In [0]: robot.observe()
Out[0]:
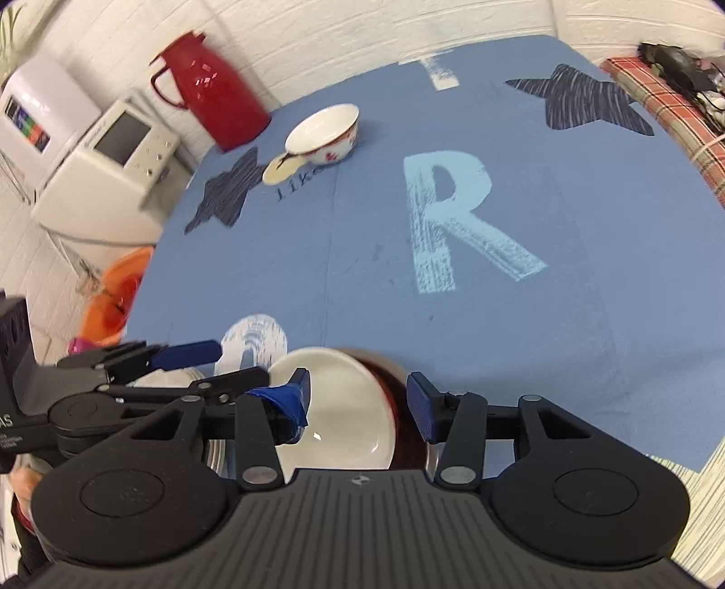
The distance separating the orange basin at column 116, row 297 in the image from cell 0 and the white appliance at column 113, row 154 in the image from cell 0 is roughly 15 inches.
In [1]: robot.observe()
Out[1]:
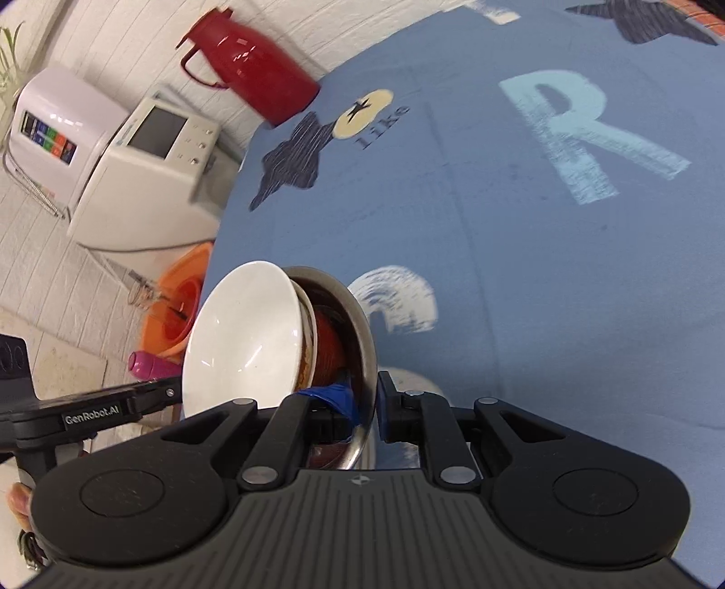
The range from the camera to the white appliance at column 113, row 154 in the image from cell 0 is 22 inches.
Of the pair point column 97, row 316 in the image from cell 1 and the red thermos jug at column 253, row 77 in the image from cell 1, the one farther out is point column 97, row 316 in the image from cell 1.
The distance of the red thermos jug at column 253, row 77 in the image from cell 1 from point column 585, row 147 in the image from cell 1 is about 23 inches.
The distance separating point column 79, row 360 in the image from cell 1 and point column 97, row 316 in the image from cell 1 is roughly 6 inches.
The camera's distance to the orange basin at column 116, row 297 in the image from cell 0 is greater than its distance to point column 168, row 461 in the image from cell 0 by 28 inches.
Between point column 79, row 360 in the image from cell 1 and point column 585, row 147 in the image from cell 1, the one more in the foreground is point column 585, row 147 in the image from cell 1.
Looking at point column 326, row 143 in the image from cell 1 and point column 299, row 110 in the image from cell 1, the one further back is point column 299, row 110 in the image from cell 1.
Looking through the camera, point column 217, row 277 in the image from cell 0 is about 17 inches away.
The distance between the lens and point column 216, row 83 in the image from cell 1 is 22 inches.
